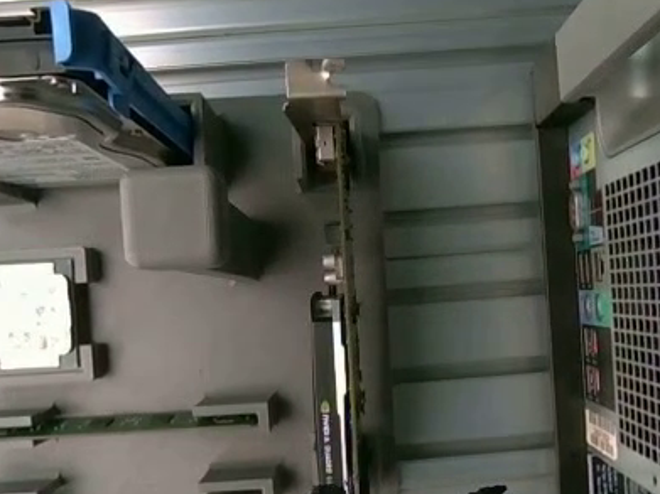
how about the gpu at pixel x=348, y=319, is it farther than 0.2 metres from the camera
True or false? True
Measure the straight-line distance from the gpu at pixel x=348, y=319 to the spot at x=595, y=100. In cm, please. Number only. 14.2
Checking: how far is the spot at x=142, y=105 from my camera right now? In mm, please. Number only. 236
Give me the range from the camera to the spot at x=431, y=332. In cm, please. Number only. 33.4
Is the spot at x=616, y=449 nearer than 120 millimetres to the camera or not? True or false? False
